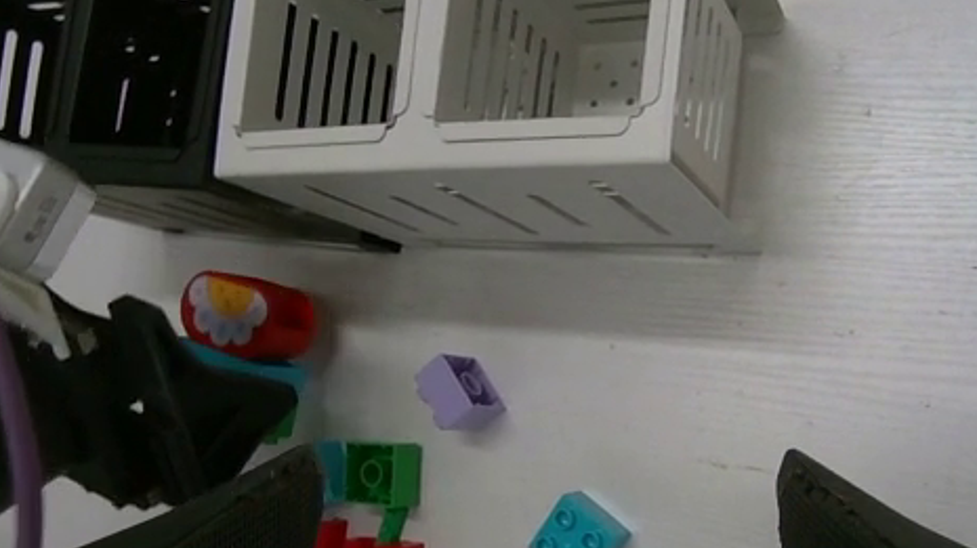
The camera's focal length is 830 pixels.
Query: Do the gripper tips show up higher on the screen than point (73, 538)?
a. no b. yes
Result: b
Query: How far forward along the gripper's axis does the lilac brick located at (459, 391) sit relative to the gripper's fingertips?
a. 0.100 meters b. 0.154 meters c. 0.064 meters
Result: b
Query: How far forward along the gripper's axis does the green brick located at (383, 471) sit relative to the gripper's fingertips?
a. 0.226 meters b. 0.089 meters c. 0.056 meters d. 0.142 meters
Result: d
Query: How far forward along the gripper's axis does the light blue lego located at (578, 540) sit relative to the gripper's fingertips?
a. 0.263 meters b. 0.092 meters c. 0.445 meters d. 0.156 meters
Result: b
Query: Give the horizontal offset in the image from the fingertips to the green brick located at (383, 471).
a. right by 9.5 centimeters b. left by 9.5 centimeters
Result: b
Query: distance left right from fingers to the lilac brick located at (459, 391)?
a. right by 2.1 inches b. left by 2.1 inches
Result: b
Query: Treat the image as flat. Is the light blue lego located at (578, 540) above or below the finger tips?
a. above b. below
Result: b
